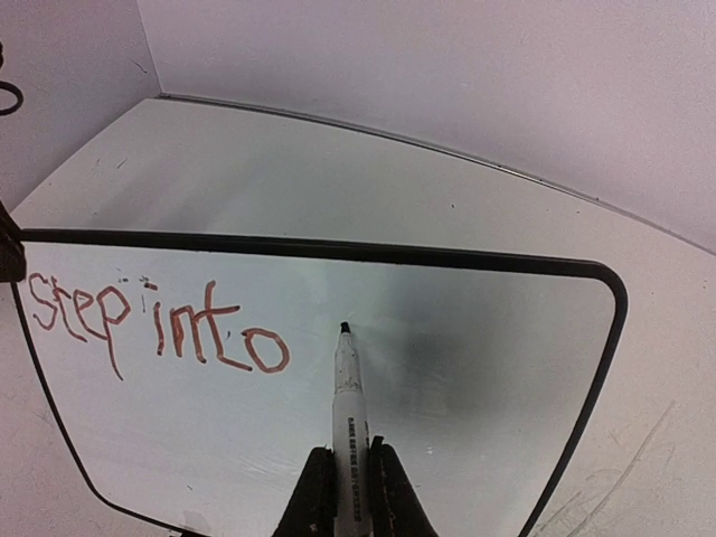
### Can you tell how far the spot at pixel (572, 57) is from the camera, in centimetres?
34.9cm

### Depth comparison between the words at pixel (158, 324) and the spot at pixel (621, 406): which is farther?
the spot at pixel (621, 406)

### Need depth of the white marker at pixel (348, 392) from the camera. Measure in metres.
0.109m

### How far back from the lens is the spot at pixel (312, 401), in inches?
6.0in

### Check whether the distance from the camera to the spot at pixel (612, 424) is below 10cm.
no

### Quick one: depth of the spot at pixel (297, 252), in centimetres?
12.9cm

